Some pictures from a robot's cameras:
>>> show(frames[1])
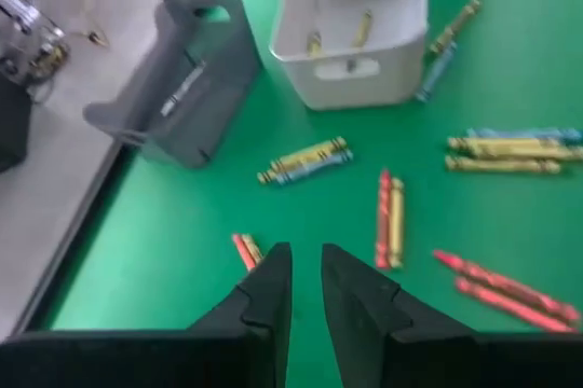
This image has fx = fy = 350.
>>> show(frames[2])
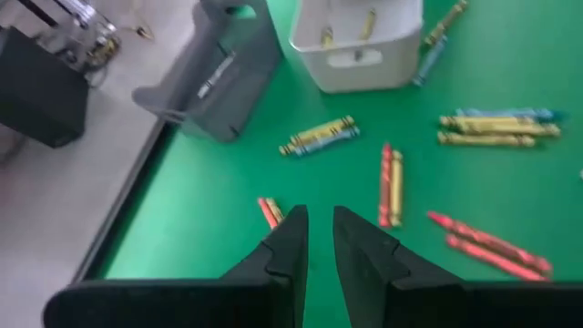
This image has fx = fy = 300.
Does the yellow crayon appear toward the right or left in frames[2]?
Right
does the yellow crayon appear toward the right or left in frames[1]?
Right
